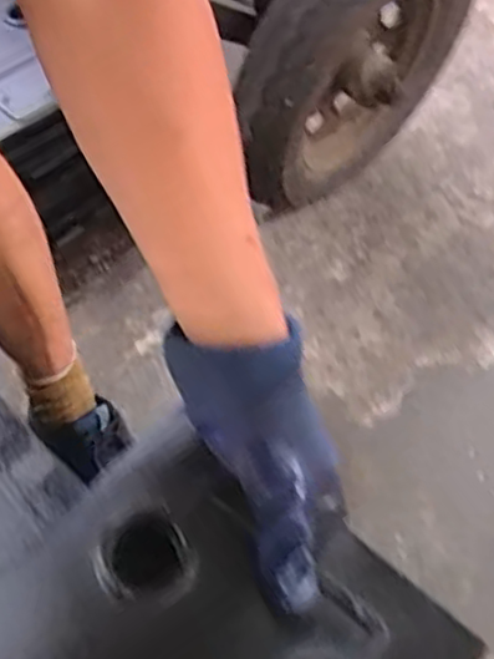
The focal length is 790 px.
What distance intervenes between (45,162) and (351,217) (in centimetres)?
43.6

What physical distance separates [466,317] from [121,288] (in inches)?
18.22

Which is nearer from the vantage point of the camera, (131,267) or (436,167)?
(131,267)

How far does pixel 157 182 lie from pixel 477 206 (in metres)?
0.896

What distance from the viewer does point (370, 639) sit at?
1.337 feet

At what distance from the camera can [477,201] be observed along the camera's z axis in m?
1.173

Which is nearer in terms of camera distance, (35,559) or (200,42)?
(200,42)

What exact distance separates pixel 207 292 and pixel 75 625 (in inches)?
6.98

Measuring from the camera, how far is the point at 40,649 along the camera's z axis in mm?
389

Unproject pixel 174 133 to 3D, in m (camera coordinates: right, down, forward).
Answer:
(-0.033, -0.089, 0.355)

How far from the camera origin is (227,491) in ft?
1.446

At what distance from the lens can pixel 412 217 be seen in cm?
114.4

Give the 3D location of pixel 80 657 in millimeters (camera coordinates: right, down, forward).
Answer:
(-81, 158, 387)

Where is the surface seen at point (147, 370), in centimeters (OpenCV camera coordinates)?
(-12.5, 5.1, 98.7)

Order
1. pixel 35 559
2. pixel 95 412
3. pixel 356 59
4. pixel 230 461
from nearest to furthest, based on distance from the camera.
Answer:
pixel 230 461
pixel 35 559
pixel 95 412
pixel 356 59

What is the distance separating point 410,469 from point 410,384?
0.112 m

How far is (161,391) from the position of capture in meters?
0.977

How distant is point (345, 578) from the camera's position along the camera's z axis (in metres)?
0.423

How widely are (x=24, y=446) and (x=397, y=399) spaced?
567mm

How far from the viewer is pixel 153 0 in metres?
0.326

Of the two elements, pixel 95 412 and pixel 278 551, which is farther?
pixel 95 412

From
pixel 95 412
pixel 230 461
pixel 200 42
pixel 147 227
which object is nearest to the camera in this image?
pixel 200 42

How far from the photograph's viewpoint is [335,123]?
3.507ft
